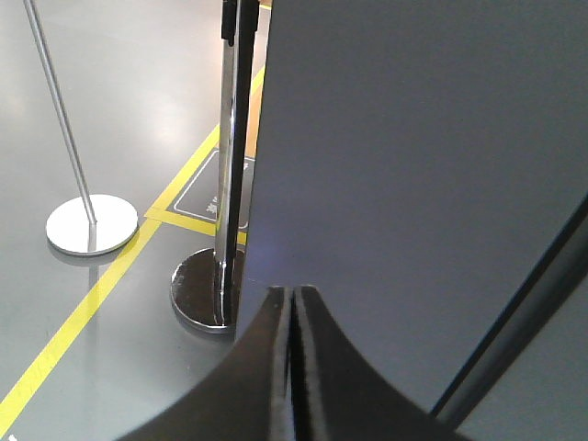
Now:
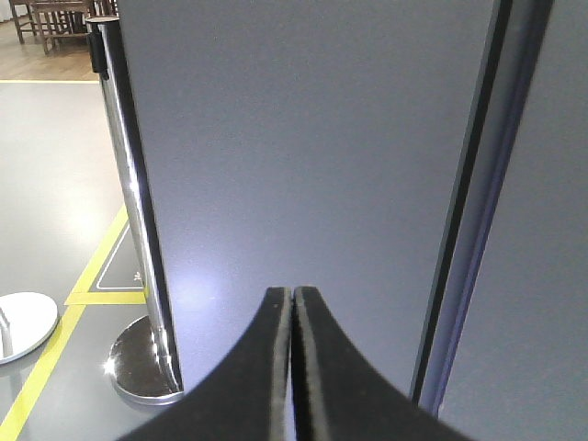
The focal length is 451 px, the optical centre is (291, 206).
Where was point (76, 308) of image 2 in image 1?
[153, 222]
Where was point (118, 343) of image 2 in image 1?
[182, 266]
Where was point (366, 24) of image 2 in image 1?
[498, 108]
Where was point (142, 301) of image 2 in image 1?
[212, 233]
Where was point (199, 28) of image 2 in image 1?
[337, 74]
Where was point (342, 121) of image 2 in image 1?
[445, 183]
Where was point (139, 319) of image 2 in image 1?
[205, 249]
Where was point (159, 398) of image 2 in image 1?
[207, 326]
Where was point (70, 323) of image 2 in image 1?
[145, 235]
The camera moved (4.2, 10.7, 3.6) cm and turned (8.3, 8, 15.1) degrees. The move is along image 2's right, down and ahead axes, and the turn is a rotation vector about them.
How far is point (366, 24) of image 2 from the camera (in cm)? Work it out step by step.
In image 1: (498, 108)
Lens distortion: small
Corrected for the turn = (498, 108) rotated by (-8.3, -8, -15.1) degrees = (401, 139)
Parallax in y = 139 - 24 = 115 px
Pixels from centre = 139 - 206 = -67 px
Depth = (focal length * move down - pixels from centre * move ahead) / parallax = (451 * 10.7 - (-67) * 3.6) / 115 = (4825.7 - (-241.2)) / 115 = 5066.9 / 115 = 44.1 cm
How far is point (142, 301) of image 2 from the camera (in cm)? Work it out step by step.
In image 1: (212, 233)
Lens distortion: small
Corrected for the turn = (212, 233) rotated by (-8.3, -8, -15.1) degrees = (162, 331)
Parallax in y = 331 - 301 = 30 px
Pixels from centre = 331 - 206 = 125 px
Depth = (focal length * move down - pixels from centre * move ahead) / parallax = (451 * 10.7 - 125 * 3.6) / 30 = (4825.7 - 450) / 30 = 4375.7 / 30 = 145.9 cm
